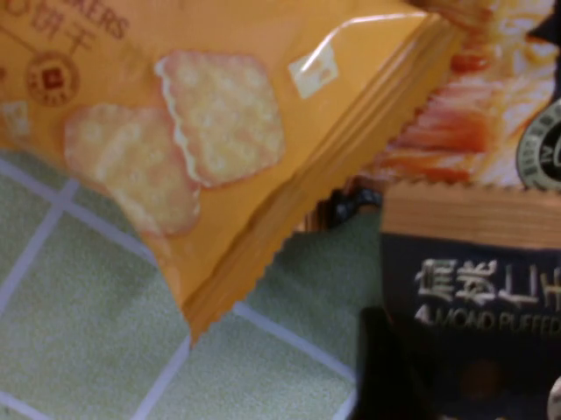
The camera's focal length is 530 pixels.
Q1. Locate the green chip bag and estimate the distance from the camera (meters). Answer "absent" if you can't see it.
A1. absent

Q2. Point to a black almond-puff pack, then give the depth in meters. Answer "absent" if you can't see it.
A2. column 473, row 297, 0.100m

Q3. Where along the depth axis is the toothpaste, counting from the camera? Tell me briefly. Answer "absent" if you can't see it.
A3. absent

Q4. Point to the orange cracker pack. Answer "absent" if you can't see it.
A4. column 202, row 131

